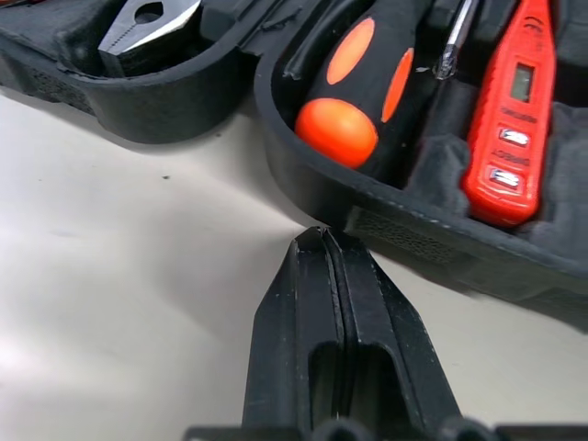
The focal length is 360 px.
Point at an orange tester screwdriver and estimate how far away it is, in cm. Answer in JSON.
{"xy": [507, 140], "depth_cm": 9.2}
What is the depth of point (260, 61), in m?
0.089
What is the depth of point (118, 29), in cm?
9.4
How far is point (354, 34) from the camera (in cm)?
9.5
